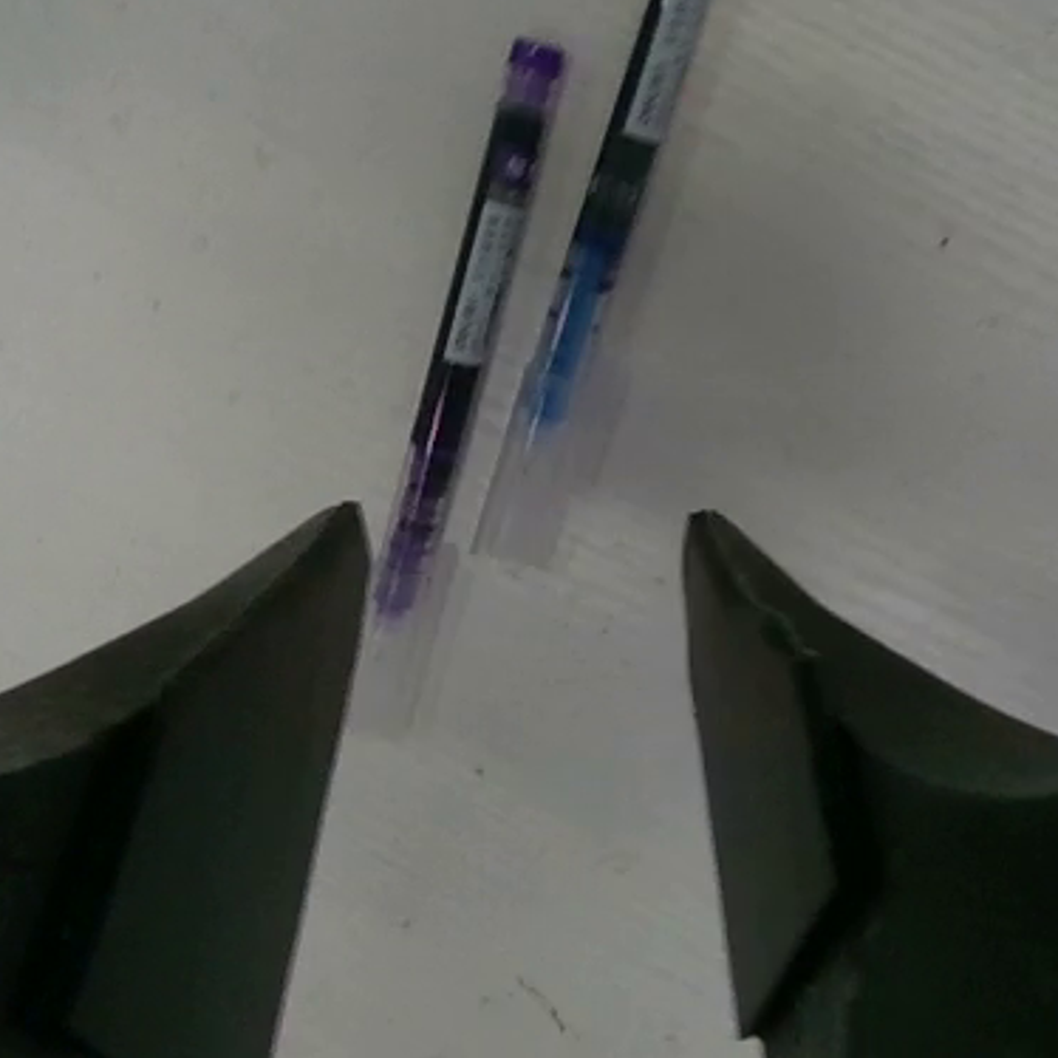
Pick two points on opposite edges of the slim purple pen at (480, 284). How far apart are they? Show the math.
Real size ≈ 11.7 cm
Opposite edges: (392, 620), (543, 45)
Size in pixels = √((543 - 392)² + (620 - 45)²) = 594 px
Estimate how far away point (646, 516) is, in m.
0.214
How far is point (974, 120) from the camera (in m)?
0.187
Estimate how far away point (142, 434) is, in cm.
23.1
